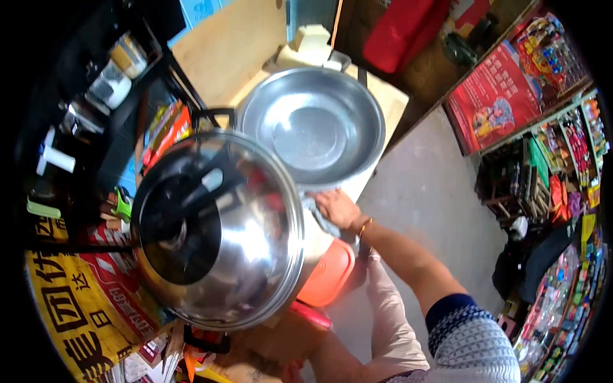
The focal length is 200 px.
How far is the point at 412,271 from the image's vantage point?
0.309 m

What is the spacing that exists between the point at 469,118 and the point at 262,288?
1.976 m

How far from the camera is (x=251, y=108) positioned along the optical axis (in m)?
0.456

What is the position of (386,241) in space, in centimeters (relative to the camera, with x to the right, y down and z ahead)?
(14.1, 8.5, 37.5)

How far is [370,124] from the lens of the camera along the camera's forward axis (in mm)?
485

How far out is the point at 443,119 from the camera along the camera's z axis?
1.550 meters

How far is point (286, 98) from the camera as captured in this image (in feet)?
1.836

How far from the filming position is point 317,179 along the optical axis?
515mm

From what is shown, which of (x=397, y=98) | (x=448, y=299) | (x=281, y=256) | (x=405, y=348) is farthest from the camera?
(x=397, y=98)

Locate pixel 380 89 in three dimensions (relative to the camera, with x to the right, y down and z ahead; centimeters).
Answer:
(23.2, -40.5, 61.3)

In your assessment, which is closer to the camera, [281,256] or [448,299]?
[448,299]

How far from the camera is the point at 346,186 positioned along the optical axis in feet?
1.734

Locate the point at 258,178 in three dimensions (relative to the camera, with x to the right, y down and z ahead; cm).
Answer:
(-9.8, -3.6, 31.5)

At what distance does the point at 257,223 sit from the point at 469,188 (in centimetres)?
189.3

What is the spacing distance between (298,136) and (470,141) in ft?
5.483

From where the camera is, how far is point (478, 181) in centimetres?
146.1

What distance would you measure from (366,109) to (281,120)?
0.247m

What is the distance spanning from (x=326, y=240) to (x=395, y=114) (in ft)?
1.579

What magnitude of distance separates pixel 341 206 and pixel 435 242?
44.45 inches

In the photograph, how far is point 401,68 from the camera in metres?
0.553

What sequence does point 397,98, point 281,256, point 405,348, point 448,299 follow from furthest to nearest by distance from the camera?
point 397,98 > point 405,348 > point 281,256 > point 448,299

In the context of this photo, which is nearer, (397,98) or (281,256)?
(281,256)
